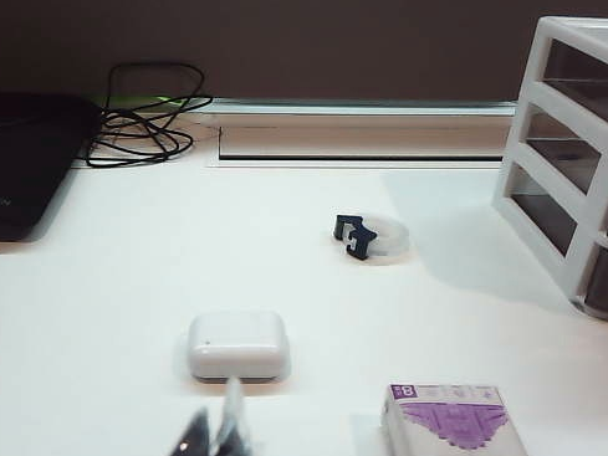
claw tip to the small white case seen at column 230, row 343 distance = 22 cm
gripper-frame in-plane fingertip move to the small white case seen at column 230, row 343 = 1 cm left; 13 cm down
